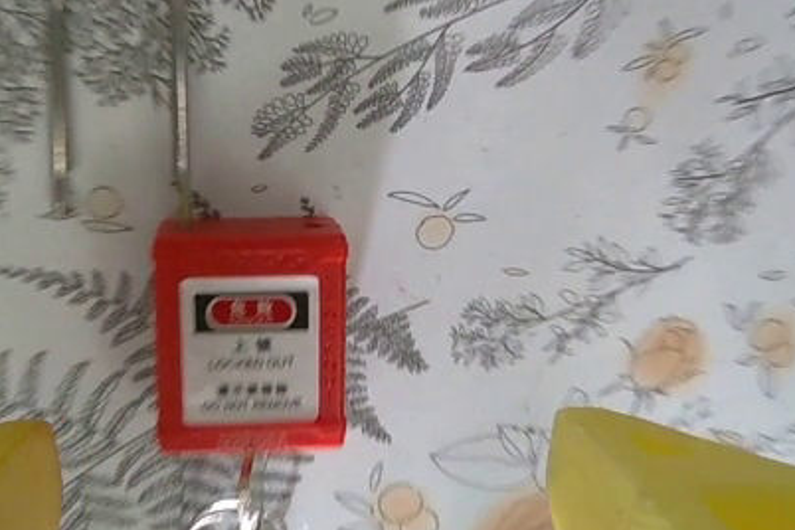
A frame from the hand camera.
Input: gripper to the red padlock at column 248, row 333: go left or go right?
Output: left
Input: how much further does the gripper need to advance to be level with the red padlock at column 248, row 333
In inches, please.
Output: 2.1 in
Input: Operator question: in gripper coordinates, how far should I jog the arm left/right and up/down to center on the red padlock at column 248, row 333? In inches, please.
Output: left 0.4 in / down 0.9 in
